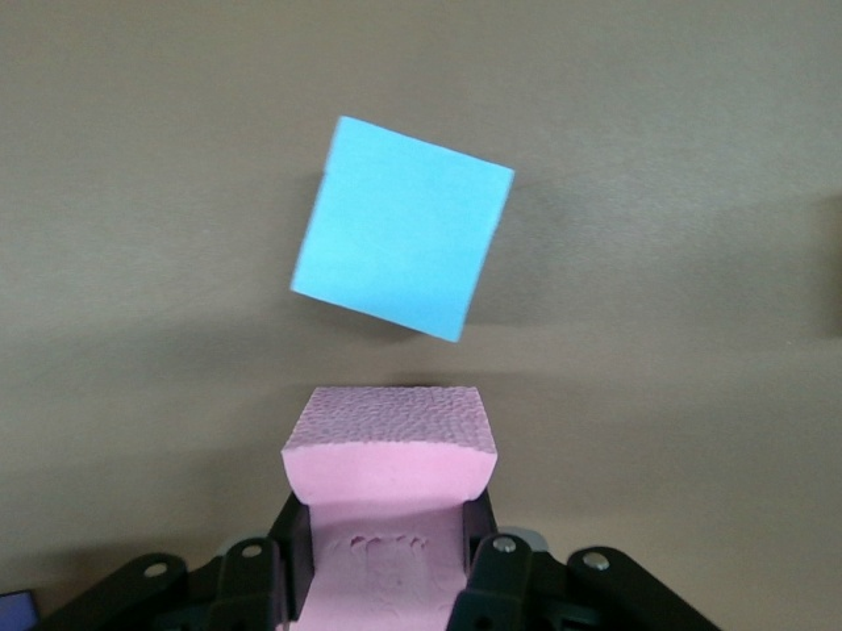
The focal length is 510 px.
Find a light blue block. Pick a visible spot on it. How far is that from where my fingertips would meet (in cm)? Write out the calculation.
Where the fingertips would meet: at (390, 502), depth ≈ 16.4 cm
Light blue block: at (408, 210), depth ≈ 16.6 cm
Forward = object depth - fingertip depth = 16.6 - 16.4 = 0.2 cm
Right of the fingertips ≈ 0.6 cm
Down from the fingertips ≈ -9.4 cm
Total distance = sqrt(forward^2 + right^2 + down^2) = sqrt(0.2^2 + 0.6^2 + (-9.4)^2) = 9.4 cm
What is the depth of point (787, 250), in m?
0.22
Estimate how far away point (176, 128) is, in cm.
22.5
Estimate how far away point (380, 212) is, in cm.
16.6
